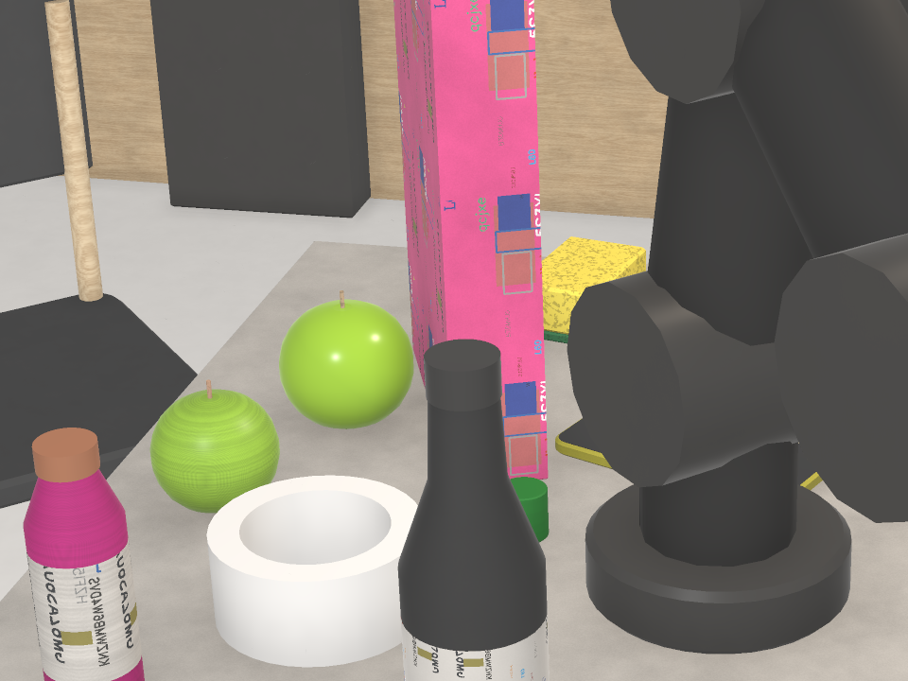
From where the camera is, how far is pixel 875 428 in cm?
83.7

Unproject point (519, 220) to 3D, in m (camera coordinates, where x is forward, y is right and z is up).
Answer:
(1.230, 0.035, 0.063)

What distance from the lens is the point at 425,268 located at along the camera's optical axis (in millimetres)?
1334

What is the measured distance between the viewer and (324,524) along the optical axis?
3.946ft

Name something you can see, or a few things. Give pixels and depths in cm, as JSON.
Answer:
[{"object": "bottle", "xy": [470, 537], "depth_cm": 91.2}]

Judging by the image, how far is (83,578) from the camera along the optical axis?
1074 mm

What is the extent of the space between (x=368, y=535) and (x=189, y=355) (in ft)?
8.239

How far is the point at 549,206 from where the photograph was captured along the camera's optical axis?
4171 mm

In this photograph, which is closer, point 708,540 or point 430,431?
point 430,431

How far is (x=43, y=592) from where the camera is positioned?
3.552 feet

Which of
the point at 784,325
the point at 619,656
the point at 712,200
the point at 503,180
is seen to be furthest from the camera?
the point at 503,180

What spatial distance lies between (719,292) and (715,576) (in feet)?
0.491

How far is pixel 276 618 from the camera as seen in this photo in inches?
44.21

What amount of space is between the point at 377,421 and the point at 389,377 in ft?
0.111

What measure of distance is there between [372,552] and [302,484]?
0.083 m

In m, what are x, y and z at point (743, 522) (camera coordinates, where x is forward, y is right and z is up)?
(1.124, 0.140, -0.088)

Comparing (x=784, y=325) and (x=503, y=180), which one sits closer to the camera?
(x=784, y=325)

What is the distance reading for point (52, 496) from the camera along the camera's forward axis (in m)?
1.066
